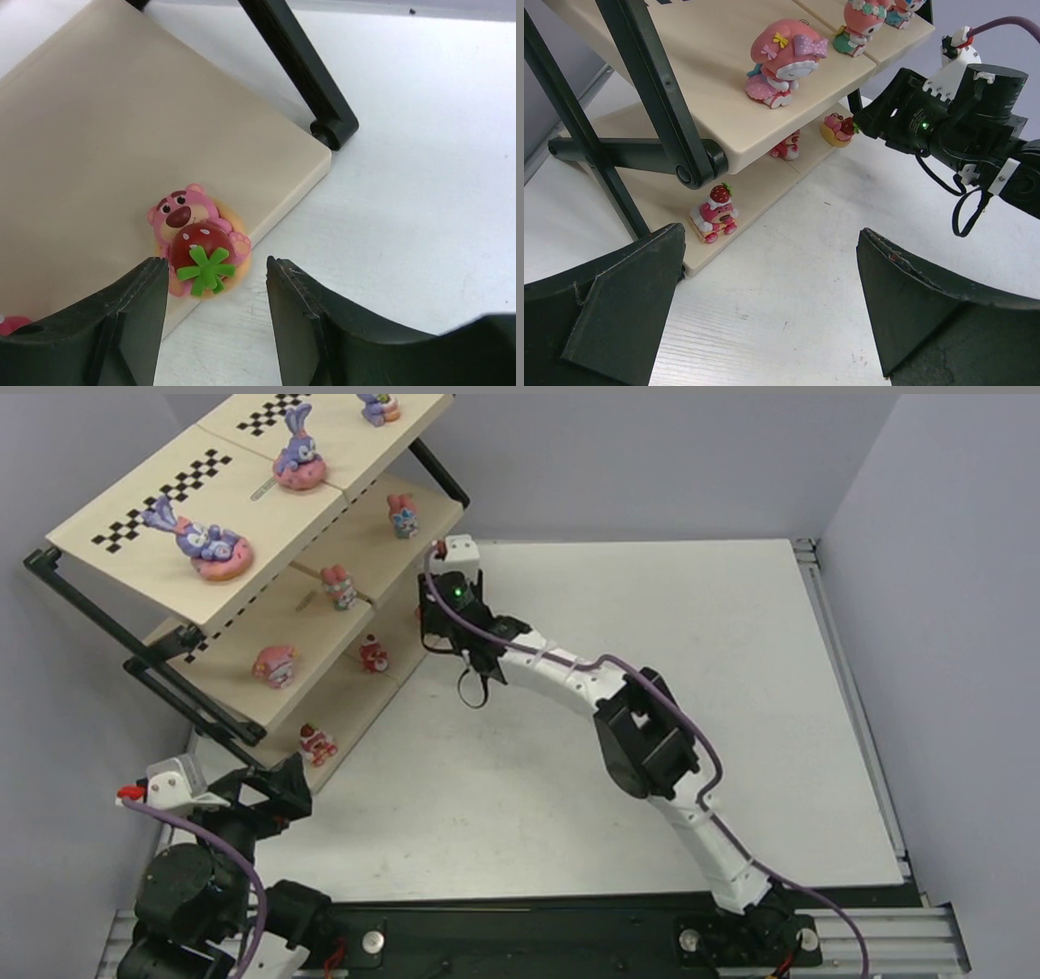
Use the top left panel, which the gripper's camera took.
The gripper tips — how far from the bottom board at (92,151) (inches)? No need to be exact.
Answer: 6 in.
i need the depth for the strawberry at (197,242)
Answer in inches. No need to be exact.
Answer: 6 in.
